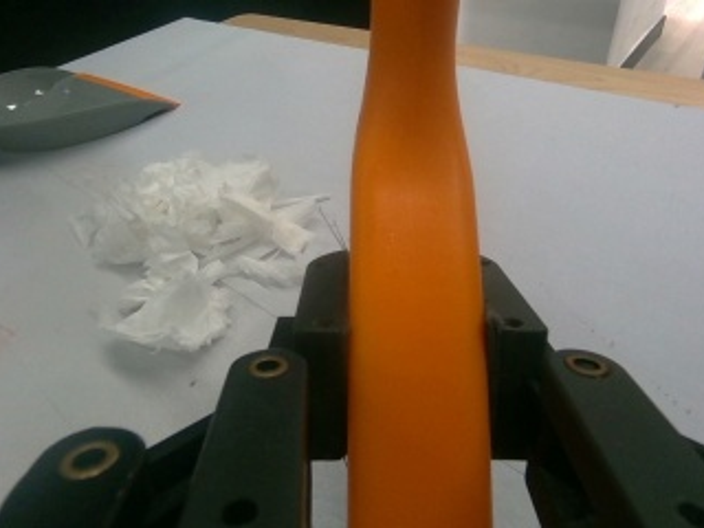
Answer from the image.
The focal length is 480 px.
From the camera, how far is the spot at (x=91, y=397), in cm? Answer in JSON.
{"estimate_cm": 20.5}
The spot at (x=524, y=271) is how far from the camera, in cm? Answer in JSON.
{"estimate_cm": 23.2}
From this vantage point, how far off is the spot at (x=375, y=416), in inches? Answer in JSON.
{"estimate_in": 2.9}
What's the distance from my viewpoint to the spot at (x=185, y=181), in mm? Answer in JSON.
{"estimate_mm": 279}
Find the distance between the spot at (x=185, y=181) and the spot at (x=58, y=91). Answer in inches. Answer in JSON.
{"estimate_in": 11.7}
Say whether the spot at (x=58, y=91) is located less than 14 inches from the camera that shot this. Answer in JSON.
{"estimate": false}
